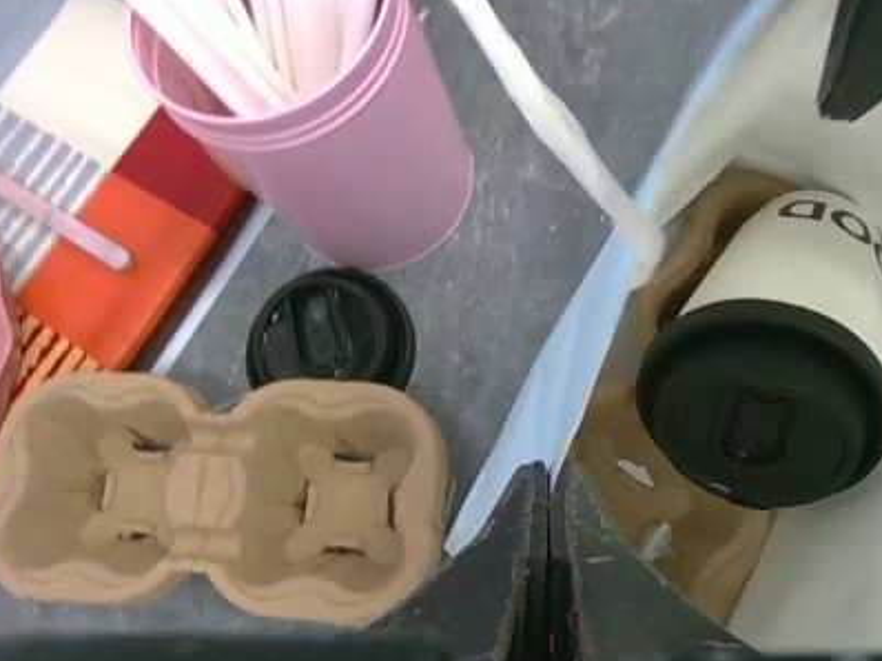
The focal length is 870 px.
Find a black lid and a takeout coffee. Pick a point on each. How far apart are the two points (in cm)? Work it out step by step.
Black lid: pixel (333, 324), depth ≈ 44.6 cm
Takeout coffee: pixel (761, 389), depth ≈ 27.9 cm
Gap across the image ≈ 18.3 cm
Depth gap = 44.6 - 27.9 = 16.7 cm
Distance = √(gap across the image² + depth gap²) = √(18.3² + 16.7²) = 24.8 cm
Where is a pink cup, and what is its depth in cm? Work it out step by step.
Location: (362, 167)
Edge pixels: (216, 160), (437, 75)
Size in the image = √((437 - 216)² + (160 - 75)²) = 237 px
True size ≈ 10.0 cm
Distance = focal length · true size / size in the image = 870 · 10.0 / 237 = 36.7 cm
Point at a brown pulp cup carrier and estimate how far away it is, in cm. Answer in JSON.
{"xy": [304, 500], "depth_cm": 42.3}
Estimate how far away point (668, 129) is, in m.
0.468
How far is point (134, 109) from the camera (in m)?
0.502
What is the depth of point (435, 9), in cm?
50.1
